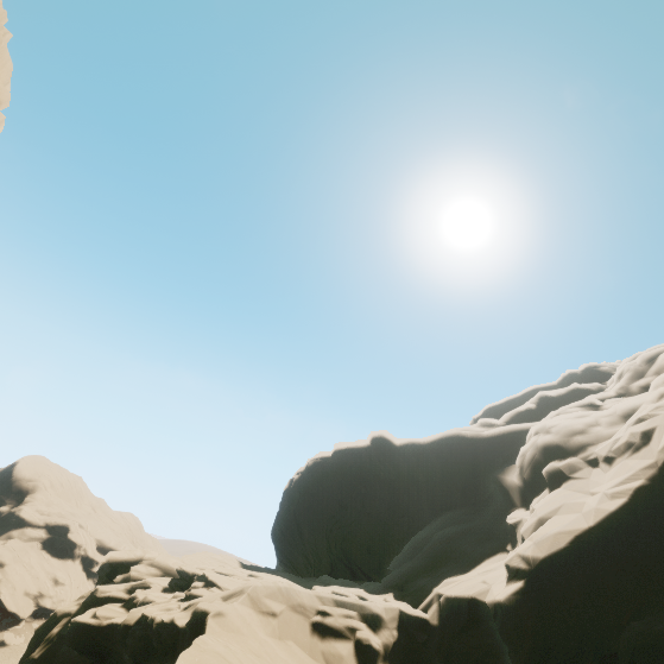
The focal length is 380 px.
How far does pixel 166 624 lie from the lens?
13470 mm

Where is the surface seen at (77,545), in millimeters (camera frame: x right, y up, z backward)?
(-42666, -35672, -64069)

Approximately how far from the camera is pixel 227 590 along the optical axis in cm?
1479

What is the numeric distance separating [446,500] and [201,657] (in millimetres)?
23991

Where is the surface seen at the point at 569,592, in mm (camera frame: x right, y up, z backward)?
(8226, -8990, -13755)

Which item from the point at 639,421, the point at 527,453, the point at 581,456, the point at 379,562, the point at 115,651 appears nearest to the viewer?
the point at 115,651

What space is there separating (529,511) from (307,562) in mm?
23104

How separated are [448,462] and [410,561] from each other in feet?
33.0

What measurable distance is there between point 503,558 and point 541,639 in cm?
648

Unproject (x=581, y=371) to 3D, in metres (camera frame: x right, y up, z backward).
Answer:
(26.95, -4.13, -42.02)

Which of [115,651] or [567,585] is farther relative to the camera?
[115,651]

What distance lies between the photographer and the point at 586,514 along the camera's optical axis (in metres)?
16.0

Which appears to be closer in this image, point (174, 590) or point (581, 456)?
point (174, 590)

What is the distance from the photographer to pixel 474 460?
29.3 meters

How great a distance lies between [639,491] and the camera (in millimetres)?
15519

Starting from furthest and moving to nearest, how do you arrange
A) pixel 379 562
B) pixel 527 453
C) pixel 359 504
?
1. pixel 359 504
2. pixel 379 562
3. pixel 527 453

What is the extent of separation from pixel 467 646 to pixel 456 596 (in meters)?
1.77

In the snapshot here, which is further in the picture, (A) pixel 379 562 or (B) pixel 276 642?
(A) pixel 379 562

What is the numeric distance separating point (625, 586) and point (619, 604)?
2.39 ft

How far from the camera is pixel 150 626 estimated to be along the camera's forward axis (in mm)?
14756

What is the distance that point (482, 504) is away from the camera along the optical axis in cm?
2661

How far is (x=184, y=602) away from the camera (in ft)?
48.7

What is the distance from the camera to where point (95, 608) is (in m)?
18.3
